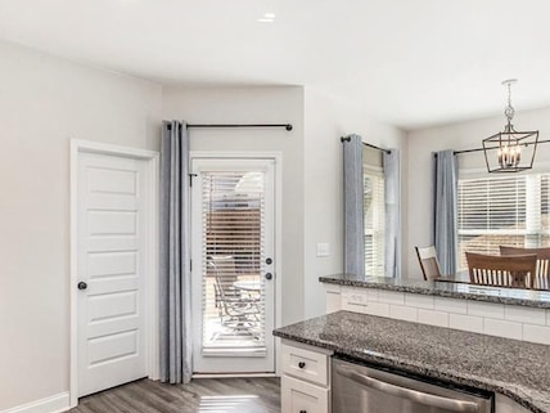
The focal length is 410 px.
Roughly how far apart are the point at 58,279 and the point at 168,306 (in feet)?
3.18

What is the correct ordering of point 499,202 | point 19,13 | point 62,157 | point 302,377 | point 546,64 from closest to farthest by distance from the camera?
point 302,377 → point 19,13 → point 62,157 → point 546,64 → point 499,202

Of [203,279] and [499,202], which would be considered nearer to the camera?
[203,279]

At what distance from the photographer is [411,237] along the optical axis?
600 centimetres

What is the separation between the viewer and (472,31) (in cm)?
297

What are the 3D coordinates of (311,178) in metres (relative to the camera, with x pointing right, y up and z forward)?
(0.34, 0.27, 3.98)

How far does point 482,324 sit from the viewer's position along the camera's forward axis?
1918mm

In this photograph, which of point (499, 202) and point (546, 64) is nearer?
point (546, 64)

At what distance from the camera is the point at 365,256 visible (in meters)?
4.86

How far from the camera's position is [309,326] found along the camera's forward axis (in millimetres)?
2027

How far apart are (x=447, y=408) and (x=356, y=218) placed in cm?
297

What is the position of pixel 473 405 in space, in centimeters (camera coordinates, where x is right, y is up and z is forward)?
(65, -65, 135)

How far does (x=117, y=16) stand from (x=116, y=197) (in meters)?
1.50

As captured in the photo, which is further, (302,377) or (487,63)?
(487,63)

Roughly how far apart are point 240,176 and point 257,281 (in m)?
0.99

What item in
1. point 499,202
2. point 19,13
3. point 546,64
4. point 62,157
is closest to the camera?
point 19,13

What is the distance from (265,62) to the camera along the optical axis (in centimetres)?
334

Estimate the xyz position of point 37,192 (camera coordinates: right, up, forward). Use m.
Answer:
(-1.76, 0.10, 2.89)

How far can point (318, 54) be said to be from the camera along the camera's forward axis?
3.26m

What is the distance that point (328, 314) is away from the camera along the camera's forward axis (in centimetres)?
234

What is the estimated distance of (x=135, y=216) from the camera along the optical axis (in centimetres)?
360

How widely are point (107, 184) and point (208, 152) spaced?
37.4 inches

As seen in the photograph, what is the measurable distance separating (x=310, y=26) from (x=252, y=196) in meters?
1.56
